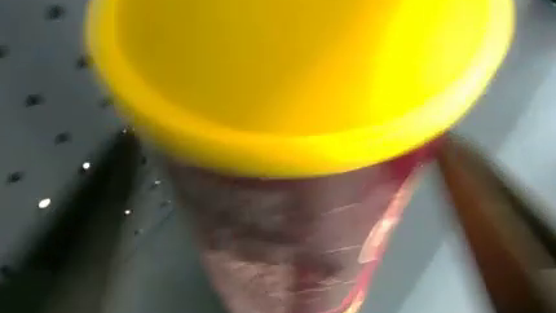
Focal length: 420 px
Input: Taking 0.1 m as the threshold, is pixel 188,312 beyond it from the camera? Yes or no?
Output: yes
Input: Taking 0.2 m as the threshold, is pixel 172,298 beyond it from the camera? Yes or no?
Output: yes
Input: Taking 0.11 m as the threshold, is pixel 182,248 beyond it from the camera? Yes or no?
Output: yes
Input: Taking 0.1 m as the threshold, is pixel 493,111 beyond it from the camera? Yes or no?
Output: yes
